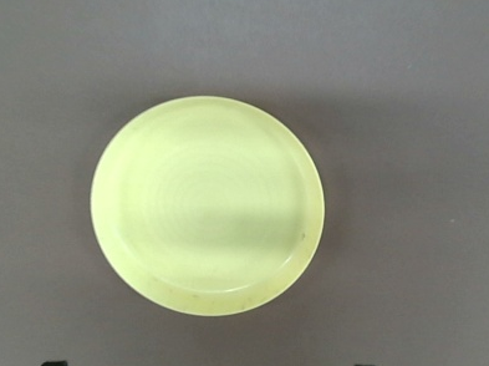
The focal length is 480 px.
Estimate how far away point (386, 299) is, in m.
0.425
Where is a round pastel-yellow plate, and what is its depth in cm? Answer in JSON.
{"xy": [209, 197], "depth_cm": 39.7}
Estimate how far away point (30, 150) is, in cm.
38.9
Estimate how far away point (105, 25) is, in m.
0.357
